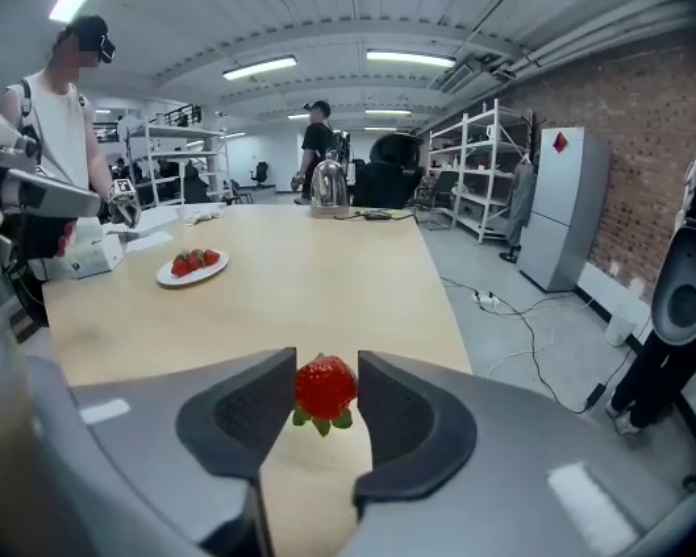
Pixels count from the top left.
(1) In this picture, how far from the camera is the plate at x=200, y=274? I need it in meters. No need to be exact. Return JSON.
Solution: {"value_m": 0.31}
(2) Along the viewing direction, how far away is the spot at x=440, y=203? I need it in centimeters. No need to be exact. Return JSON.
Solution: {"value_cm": 301}
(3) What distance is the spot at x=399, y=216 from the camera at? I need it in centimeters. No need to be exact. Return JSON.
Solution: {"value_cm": 75}
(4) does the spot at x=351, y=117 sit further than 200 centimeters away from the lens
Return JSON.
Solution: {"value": true}
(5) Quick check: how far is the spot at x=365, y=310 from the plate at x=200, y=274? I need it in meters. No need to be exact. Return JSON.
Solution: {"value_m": 0.30}
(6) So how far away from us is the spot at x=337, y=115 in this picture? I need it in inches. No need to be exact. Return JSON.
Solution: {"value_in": 170}
